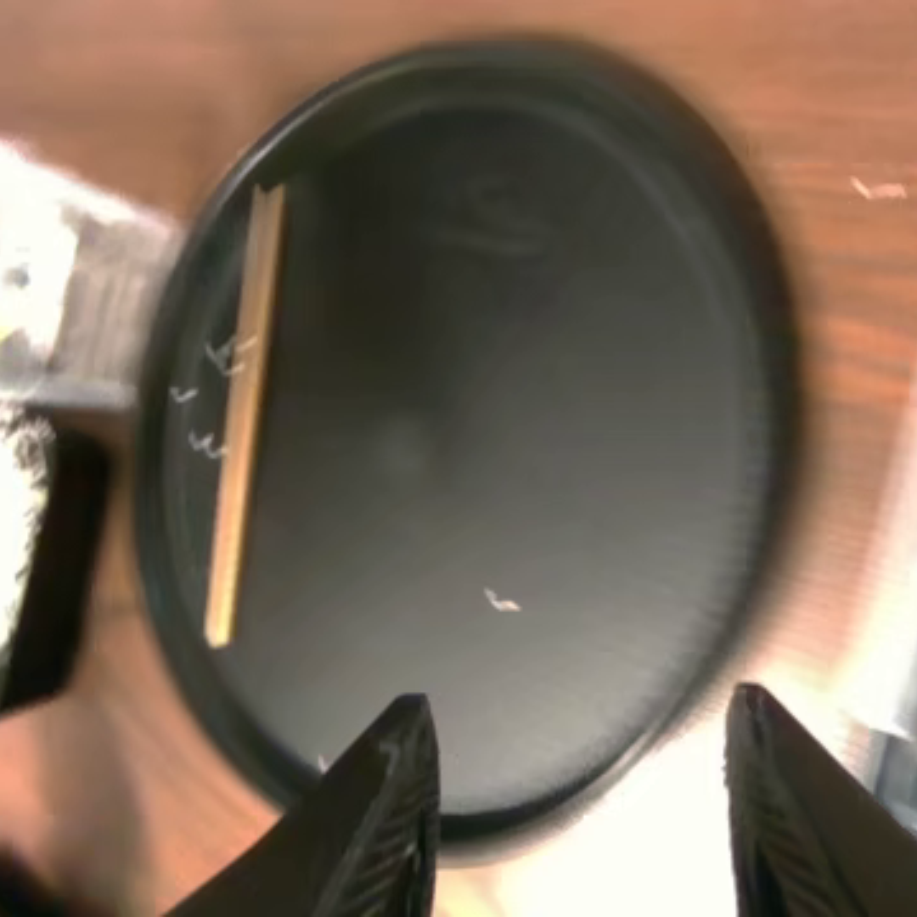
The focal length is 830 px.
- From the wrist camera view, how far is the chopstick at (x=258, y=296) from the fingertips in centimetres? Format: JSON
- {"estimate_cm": 40}
